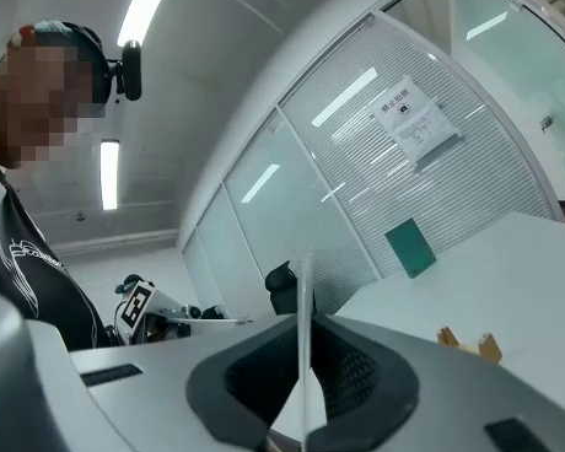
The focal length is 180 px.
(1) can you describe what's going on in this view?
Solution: it's an indoor room seen at a tilted, wide angle, with frosted or striped glass panels along one side and bright tube lights overhead. a person in a dark top and headgear stands at the left, and a dark gripper is at the bottom over a pale surface. some equipment and another person seem to be in the background.
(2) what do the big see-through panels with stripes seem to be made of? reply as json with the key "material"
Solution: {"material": "glass"}
(3) The holder located at (x=468, y=343) is how far from the point at (x=316, y=210)?
Solution: Looks like 1.22 m.
(4) I want to know how far the point at (x=316, y=210) is from the camera.
Solution: That's 1.38 m.
(5) What's the camera's distance to the holder located at (x=468, y=343)?
Solution: Depth: 0.22 m.
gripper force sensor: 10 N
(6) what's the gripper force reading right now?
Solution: the gripper force sensor reads 10 N.
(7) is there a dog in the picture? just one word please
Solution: no
